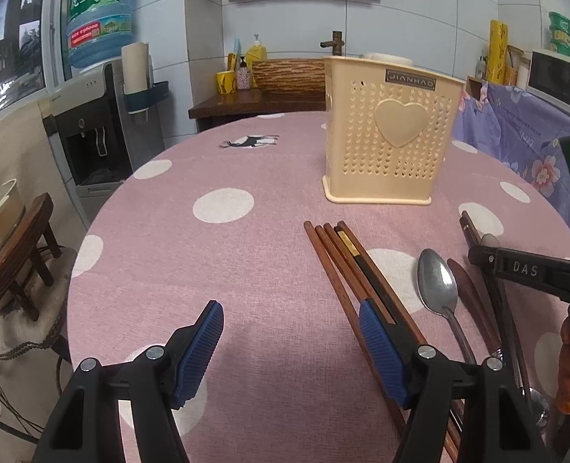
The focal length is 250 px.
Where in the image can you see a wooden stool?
(17,258)

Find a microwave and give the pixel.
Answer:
(565, 82)

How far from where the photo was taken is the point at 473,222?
0.241 meters

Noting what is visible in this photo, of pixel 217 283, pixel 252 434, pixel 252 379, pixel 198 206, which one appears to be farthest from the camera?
pixel 198 206

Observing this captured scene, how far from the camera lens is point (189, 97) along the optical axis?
0.798 metres

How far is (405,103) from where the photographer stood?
0.635 ft

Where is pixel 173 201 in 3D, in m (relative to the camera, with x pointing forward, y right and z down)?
(0.290, -0.138, -0.038)

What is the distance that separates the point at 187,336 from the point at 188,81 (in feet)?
3.133

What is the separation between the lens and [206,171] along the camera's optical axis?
348mm

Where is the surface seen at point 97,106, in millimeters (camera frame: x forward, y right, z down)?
(541, -580, -391)

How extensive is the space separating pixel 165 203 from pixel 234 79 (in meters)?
0.935

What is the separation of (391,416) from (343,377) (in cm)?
4.0

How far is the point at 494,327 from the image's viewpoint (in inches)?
5.30

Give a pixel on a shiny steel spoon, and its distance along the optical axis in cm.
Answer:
[435, 286], 16.1 cm

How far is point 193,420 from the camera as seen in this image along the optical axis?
109 millimetres

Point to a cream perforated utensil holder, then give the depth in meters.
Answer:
(393, 135), 0.217 meters

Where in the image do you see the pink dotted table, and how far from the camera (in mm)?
(217, 273), 199 mm

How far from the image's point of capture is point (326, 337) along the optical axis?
0.504 ft

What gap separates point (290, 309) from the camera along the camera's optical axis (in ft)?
0.565

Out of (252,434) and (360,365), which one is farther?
(360,365)

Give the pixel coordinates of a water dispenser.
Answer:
(99, 135)

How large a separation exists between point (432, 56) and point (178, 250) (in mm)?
1404

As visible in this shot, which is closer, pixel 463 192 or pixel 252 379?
pixel 252 379
